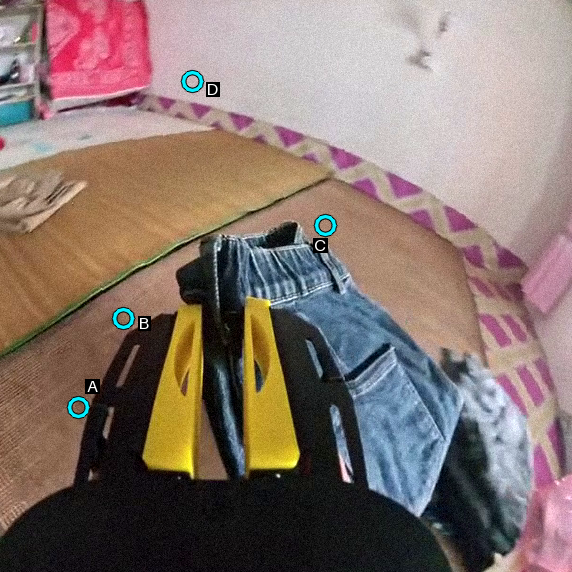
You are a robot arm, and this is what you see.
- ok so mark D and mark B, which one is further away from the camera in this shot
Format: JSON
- {"value": "mark D"}
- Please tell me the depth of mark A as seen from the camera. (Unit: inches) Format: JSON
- {"value_in": 16.5}
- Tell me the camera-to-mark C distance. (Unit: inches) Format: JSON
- {"value_in": 59.1}
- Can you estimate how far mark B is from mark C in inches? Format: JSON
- {"value_in": 46.3}
